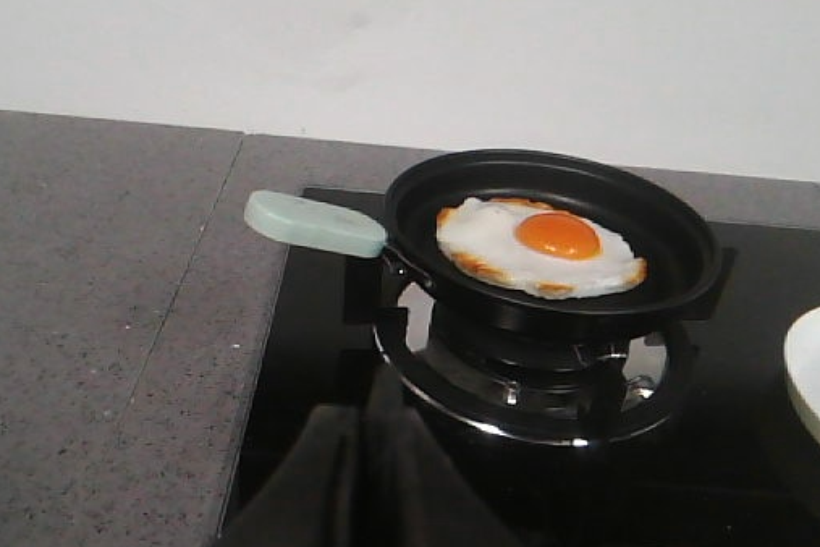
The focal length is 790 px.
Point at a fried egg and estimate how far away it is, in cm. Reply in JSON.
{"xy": [539, 246], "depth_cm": 40.2}
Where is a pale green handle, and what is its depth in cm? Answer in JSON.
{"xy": [314, 224], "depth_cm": 32.7}
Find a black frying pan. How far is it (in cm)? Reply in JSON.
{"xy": [663, 230], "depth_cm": 44.1}
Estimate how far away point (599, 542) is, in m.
0.345
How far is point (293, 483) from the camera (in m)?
0.095
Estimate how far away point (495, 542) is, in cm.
8.0
